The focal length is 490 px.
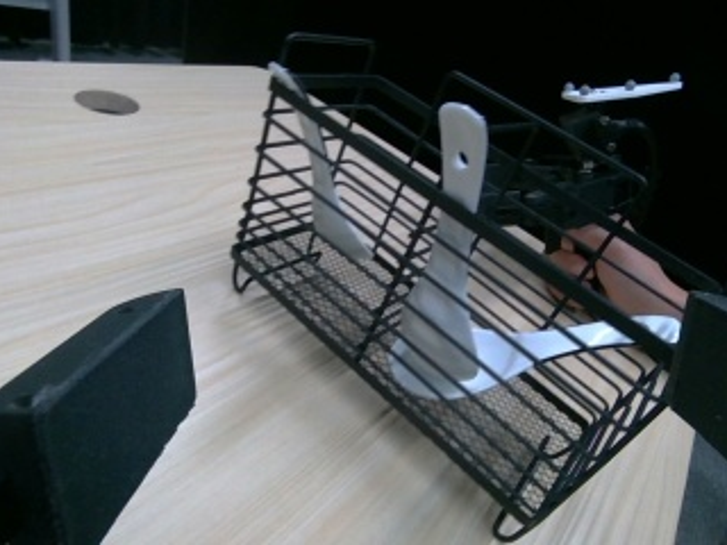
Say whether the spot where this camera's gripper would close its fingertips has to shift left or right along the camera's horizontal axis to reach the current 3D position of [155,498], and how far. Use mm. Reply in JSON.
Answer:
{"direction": "left", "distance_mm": 94}

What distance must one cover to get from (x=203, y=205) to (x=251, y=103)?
22.2cm

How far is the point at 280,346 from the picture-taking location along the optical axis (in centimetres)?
27.3

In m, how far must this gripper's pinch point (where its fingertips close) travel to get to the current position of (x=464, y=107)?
0.073

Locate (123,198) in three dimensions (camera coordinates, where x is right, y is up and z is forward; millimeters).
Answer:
(-159, 49, 335)

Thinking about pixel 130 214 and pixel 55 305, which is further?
pixel 130 214

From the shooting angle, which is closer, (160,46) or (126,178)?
(126,178)

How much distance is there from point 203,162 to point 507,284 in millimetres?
267

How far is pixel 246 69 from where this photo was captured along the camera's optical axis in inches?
24.32

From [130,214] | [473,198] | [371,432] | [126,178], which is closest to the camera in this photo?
[473,198]

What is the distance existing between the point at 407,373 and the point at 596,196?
0.208 m

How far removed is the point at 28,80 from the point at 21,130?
9.3 cm

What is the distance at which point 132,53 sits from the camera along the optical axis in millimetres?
2320

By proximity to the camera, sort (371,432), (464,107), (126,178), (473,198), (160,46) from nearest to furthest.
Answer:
(464,107)
(473,198)
(371,432)
(126,178)
(160,46)

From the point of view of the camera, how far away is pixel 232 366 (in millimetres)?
252

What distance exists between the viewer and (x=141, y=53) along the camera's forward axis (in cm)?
234.5

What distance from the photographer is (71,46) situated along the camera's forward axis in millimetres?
2146

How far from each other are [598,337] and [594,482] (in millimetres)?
95

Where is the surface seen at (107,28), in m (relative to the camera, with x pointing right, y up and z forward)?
(-1.122, 1.075, 2.209)

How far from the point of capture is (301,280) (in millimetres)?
314

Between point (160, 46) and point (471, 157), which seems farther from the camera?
point (160, 46)

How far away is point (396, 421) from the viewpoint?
256mm

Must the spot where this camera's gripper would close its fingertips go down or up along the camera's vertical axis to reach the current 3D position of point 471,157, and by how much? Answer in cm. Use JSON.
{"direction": "up", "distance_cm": 4.6}

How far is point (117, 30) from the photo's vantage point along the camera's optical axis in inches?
88.09

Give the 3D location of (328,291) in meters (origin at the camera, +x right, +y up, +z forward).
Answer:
(-0.022, -0.012, 0.319)

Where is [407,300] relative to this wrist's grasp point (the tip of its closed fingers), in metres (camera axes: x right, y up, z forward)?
(0.004, -0.004, 0.093)
